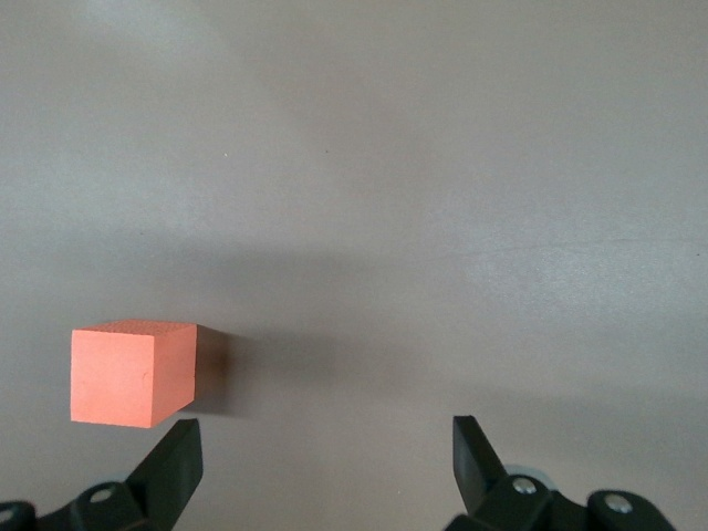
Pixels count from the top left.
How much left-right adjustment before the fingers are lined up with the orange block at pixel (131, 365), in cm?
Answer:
Left by 13.6 cm.
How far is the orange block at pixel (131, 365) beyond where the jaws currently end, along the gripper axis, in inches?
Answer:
Around 4.5 in.
